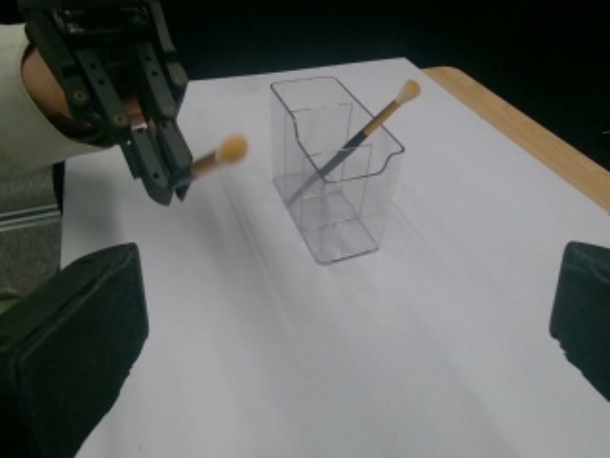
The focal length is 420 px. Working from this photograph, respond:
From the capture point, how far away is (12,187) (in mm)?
1439

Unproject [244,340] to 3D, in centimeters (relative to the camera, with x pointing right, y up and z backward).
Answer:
(-4.2, -7.8, -29.2)

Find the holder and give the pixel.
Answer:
[340, 180]

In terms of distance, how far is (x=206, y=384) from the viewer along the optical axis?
267mm

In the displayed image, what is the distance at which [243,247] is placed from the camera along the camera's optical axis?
1.166 ft

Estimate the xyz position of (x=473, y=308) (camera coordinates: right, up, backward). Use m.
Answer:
(0.131, -0.062, -0.321)

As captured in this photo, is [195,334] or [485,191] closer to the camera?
[195,334]

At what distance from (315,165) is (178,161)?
0.344 ft

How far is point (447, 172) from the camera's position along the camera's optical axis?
0.447m

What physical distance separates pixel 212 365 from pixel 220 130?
0.295 metres

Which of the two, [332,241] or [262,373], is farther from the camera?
[332,241]

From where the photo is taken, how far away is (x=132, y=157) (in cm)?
22.7

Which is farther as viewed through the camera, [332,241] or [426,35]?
[426,35]

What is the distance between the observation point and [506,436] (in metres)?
0.252

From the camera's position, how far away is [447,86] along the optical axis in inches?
25.30

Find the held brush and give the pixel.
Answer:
(225,151)

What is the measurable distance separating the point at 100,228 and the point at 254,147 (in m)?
0.182

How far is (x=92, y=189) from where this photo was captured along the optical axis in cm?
39.9

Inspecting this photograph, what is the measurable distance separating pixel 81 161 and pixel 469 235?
394 millimetres
